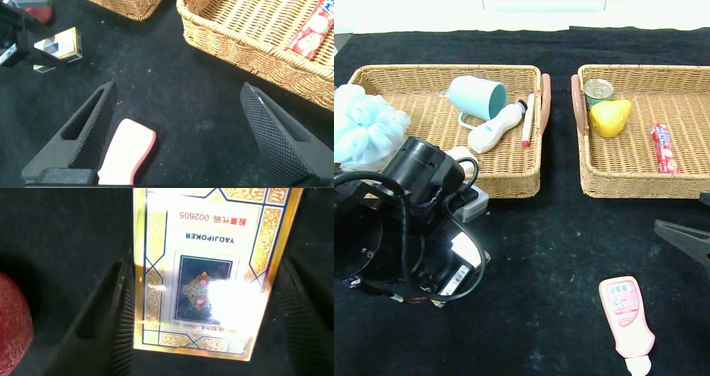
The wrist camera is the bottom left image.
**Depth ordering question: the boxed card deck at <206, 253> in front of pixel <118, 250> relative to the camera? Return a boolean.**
true

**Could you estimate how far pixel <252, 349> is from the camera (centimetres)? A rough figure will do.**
13 cm

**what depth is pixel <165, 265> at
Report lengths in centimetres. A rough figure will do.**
11 cm

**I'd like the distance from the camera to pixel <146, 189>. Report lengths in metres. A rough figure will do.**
0.09 m

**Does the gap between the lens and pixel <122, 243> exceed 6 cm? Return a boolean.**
true

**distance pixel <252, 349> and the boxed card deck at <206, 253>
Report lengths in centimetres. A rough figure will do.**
6 cm

